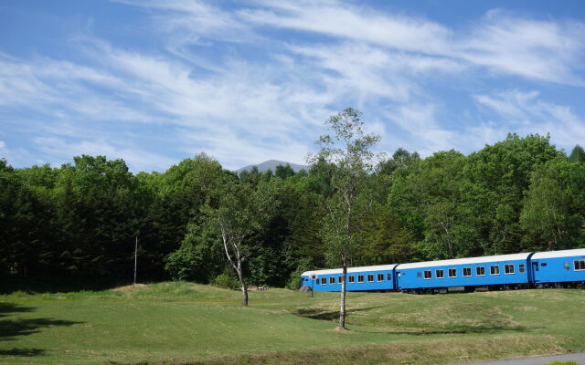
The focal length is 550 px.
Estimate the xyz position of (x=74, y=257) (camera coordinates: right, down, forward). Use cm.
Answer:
(-3074, 1063, 7806)

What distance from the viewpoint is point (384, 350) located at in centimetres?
3019

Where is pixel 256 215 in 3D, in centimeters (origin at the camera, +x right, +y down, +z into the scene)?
(-378, 350, 5800)

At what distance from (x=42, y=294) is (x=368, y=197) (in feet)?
146

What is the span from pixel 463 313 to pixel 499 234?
35.5m

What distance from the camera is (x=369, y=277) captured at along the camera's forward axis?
6844 centimetres

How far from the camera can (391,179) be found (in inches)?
1786

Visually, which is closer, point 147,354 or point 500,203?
point 147,354

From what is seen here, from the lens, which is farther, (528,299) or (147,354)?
(528,299)

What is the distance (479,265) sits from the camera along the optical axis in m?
57.9

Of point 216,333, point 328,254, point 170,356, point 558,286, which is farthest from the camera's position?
point 558,286

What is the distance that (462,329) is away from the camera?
41.1 metres

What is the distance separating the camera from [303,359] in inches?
1085

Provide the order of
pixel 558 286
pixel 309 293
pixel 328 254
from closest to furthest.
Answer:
pixel 328 254 → pixel 558 286 → pixel 309 293

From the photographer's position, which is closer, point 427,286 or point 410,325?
point 410,325

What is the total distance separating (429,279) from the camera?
6178cm

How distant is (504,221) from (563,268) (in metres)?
25.6

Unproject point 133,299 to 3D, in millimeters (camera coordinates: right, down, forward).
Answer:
(-18101, 13406, 63188)

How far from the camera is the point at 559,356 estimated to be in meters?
30.2

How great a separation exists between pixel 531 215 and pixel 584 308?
27062mm

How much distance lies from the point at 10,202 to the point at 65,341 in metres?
54.9

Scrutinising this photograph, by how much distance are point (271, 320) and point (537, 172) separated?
48.5 meters

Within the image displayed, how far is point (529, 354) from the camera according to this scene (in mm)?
31625
